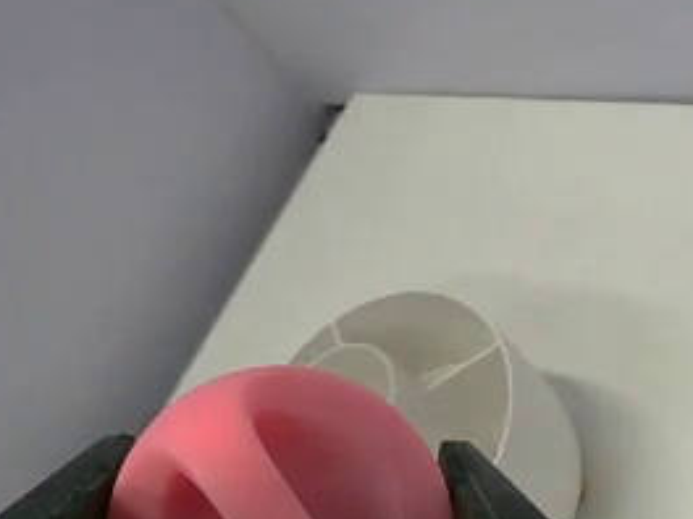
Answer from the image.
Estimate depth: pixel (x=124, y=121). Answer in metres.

Somewhere near 0.733m.

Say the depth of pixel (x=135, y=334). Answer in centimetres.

Roughly 75.5cm.

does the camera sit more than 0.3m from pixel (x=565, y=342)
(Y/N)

Y

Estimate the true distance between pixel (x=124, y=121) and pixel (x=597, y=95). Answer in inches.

12.7in

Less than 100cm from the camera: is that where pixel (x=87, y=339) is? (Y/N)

Y

